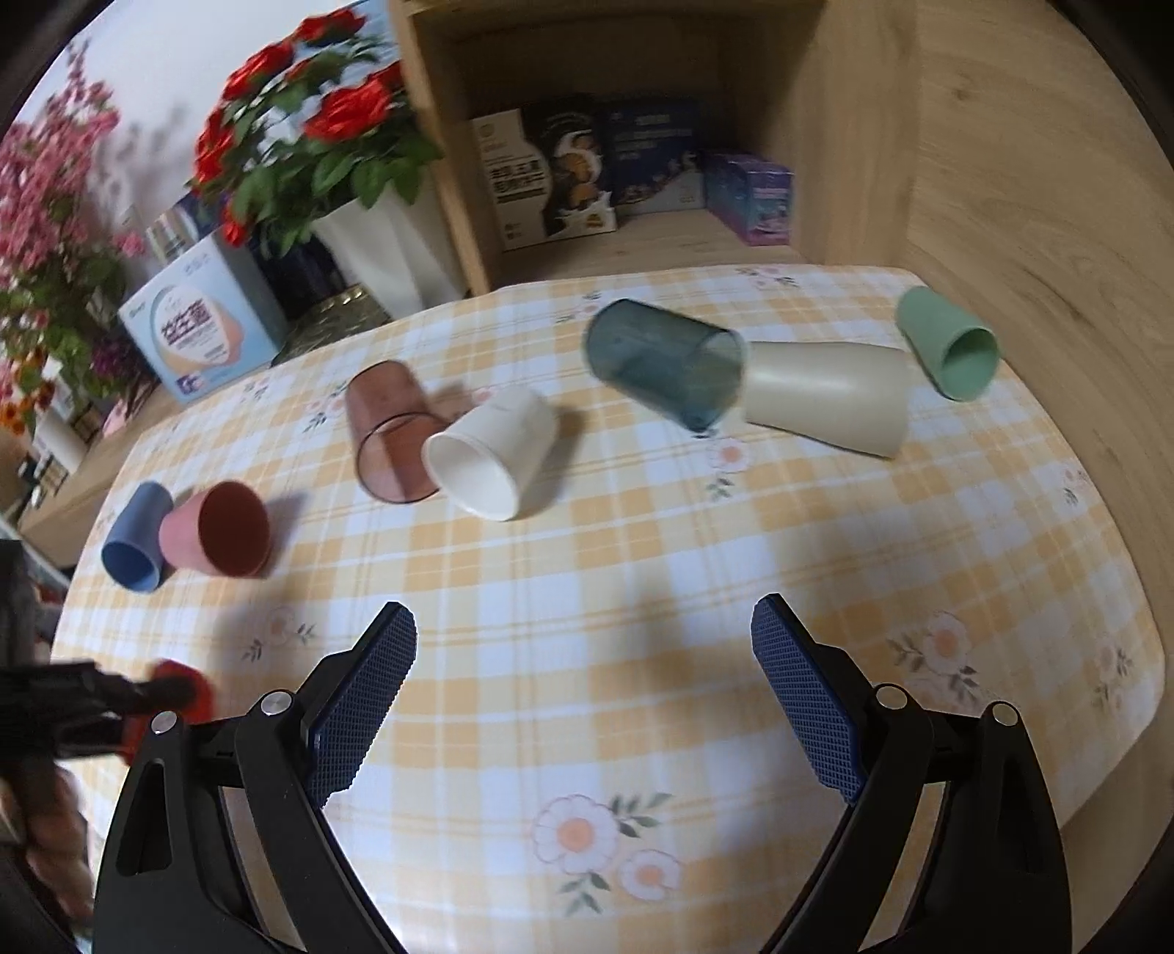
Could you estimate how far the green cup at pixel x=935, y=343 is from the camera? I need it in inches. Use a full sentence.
The green cup at pixel x=935, y=343 sits 10.4 inches from the camera.
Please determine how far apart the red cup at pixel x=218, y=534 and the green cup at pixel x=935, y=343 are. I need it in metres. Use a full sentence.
Taking depth into account, the red cup at pixel x=218, y=534 and the green cup at pixel x=935, y=343 are 0.558 metres apart.
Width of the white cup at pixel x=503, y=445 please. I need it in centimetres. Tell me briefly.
The white cup at pixel x=503, y=445 is roughly 5.5 centimetres across.
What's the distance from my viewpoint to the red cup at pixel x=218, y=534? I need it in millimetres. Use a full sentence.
From where the picture was taken, the red cup at pixel x=218, y=534 is about 245 millimetres away.
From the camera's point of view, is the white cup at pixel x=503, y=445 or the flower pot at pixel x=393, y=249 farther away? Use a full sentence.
Of the flower pot at pixel x=393, y=249 and the white cup at pixel x=503, y=445, the more distant from the viewpoint is the flower pot.
